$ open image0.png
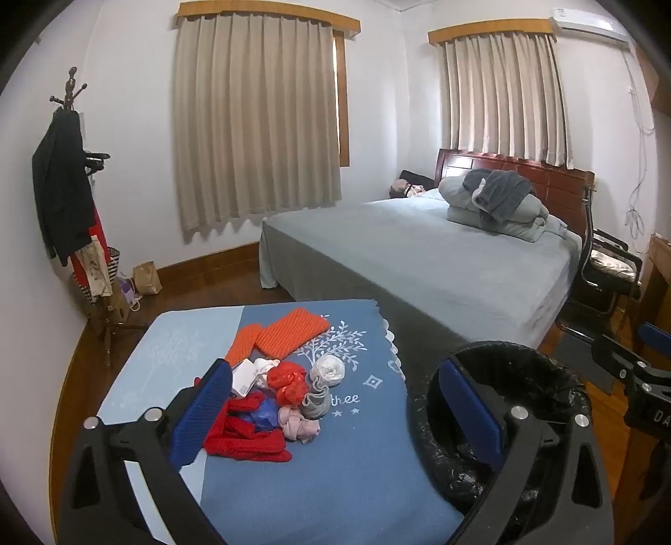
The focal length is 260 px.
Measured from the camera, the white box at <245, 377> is 32.6 cm away.
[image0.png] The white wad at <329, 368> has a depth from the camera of 39.4 cm.
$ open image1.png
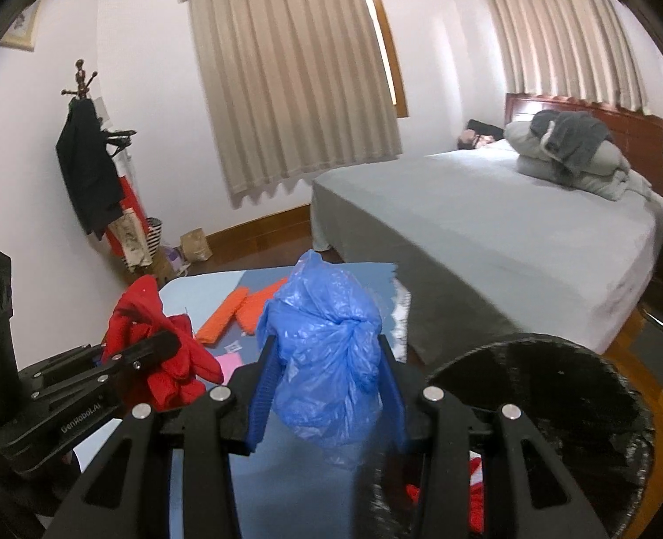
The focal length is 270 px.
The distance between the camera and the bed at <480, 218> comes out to 74.1 cm.
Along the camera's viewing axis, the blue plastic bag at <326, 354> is 10.6 cm out.
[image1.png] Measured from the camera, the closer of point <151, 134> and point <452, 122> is point <151, 134>.
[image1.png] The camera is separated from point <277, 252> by 199.6 cm.
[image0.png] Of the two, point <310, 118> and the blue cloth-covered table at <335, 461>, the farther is point <310, 118>.
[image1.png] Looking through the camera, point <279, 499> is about 18.6 cm away.
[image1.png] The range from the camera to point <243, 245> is 222.3 cm.
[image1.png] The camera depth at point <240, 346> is 39.5 cm.
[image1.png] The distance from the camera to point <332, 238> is 167.0 cm.
